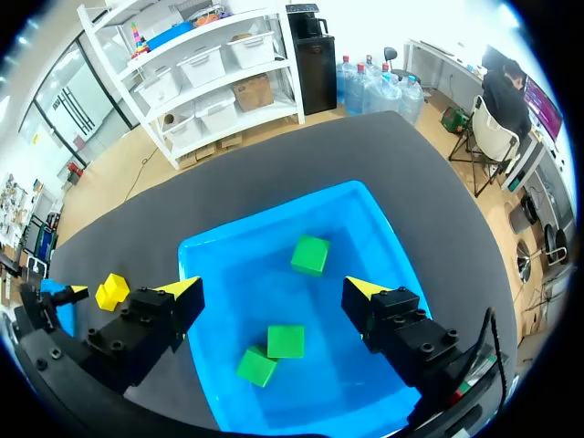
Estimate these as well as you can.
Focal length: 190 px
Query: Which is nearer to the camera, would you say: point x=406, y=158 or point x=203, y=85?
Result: Closer: point x=406, y=158
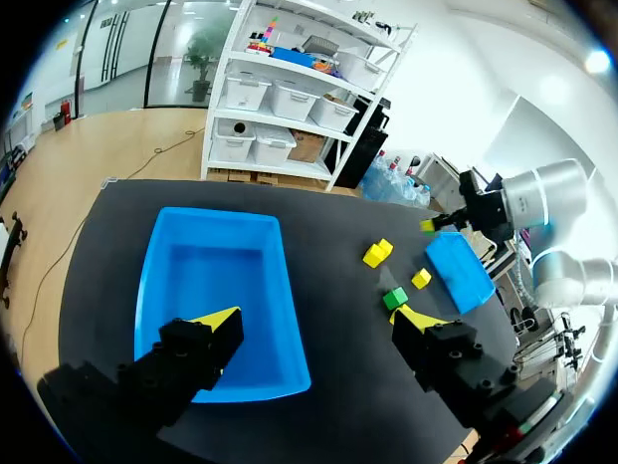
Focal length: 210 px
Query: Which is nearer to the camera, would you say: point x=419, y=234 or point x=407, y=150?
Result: Closer: point x=419, y=234
